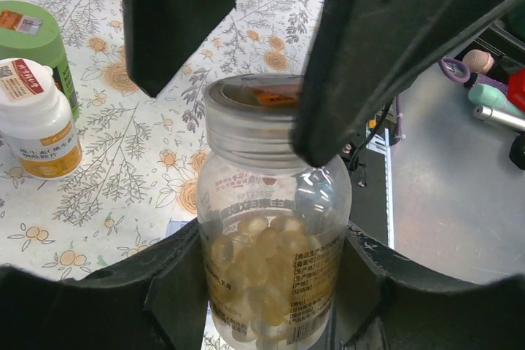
the round bottle cap near column 18, row 87 camera depth (centimeters): 20.9
the white bottle near column 28, row 109 overall length (centimeters): 10.9
the green-lidded bottle near column 18, row 28 / the white bottle near column 28, row 109 distance (centimeters): 7.0
